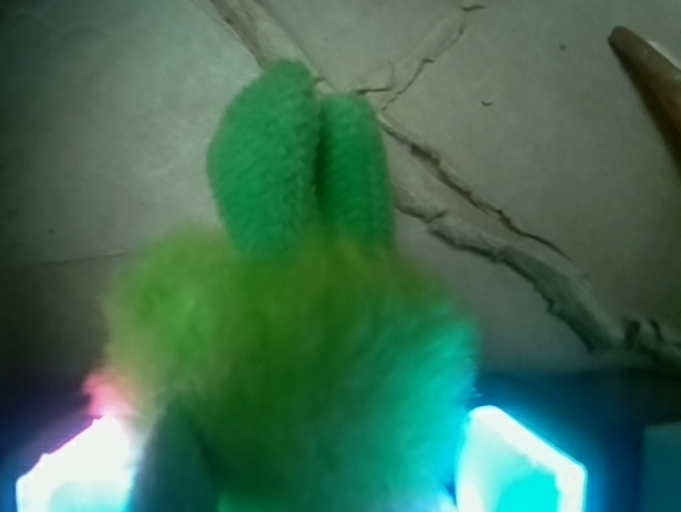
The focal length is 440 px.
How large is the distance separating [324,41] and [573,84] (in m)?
0.05

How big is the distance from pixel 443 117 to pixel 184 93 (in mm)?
47

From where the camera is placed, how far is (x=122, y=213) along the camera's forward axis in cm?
7.4

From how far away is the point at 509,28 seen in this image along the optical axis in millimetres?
82

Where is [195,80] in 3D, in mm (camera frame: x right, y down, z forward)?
(-26, -31, 75)

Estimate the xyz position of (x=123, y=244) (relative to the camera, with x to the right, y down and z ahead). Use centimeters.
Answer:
(-3.9, -0.2, 7.4)

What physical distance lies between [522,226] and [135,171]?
0.07 metres

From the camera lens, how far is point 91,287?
7.4cm

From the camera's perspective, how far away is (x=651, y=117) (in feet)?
0.27

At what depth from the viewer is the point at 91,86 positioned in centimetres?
7.3

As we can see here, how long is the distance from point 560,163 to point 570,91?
0.045 feet

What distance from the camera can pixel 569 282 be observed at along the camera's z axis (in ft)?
0.27

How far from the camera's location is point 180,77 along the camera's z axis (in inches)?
2.93

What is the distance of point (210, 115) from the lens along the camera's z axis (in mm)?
76

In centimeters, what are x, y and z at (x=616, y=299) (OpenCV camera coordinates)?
(5.0, 0.8, 8.1)

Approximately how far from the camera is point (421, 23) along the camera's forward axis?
8.1cm

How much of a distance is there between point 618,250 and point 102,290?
9.3cm

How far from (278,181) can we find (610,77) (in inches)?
2.59
